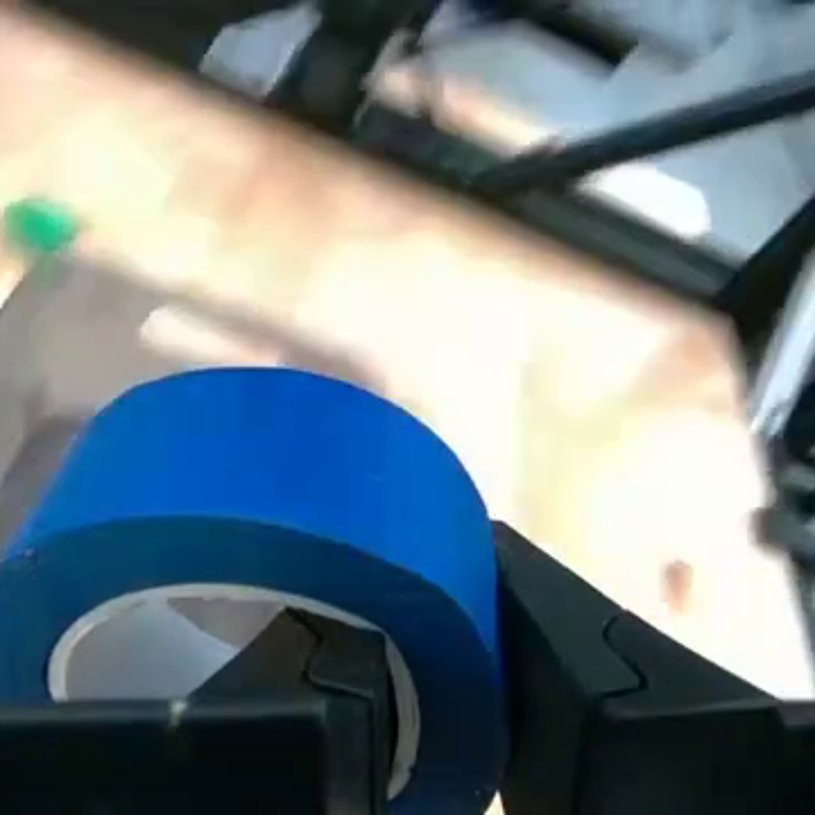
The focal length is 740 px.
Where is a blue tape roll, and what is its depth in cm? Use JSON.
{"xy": [247, 533], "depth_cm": 7.0}
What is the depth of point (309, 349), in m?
0.293
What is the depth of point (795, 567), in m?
0.441
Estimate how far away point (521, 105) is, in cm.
64.6
